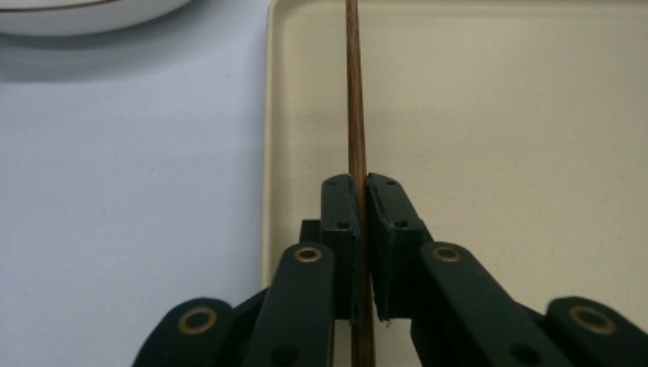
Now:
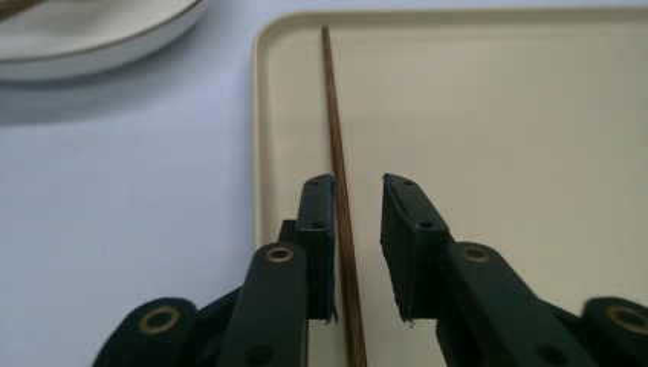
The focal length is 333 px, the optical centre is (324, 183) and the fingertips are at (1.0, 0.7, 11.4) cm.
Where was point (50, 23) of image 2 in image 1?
out of view
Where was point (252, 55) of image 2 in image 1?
[268, 21]
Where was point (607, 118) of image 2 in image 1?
out of view
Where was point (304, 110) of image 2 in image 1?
[322, 97]
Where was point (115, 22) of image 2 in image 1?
out of view
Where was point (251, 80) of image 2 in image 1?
[265, 52]
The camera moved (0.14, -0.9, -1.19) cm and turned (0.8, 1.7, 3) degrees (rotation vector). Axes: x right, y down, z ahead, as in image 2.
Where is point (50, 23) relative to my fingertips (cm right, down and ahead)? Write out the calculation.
Same point in image 1: out of view, so can't triangulate
Estimated depth ≈ 19.4 cm
Right of the camera ≈ -16.1 cm
Down from the camera ≈ -9.4 cm
From the fingertips = (right, down, depth) - fingertips = (-16.1, -9.4, 19.4) - (1.0, 0.7, 11.4) = (-17.1, -10.1, 8.0) cm
Is that point where the fingertips would close? no
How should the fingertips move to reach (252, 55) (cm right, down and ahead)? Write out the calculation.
Same point in image 1: (268, 21)
Lens distortion: small
With the camera's turn undone = (268, 21) rotated by (-0.8, -1.7, -3) degrees = (250, 29)
Disparity in y = 29 - 55 = -26 px
Pixels from centre = 29 - 183 = -154 px
Depth = (focal length · move down - pixels from centre · move ahead) / disparity = (333 · (-0.9) - (-154) · (-1.19)) / (-26) = (-299.7 - 183.26) / (-26) = -482.96 / (-26) = 18.6 cm
Right of the camera = (x - centre x) · depth / focal length = (252 - 324) · 18.6 / 333 = -4.0 cm
Down from the camera = (y - centre y) · depth / focal length = (55 - 183) · 18.6 / 333 = -7.1 cm
From the fingertips = (right, down, depth) - fingertips = (-4.0, -7.1, 18.6) - (1.0, 0.7, 11.4) = (-5.0, -7.8, 7.2) cm
Is that point where the fingertips would close? no
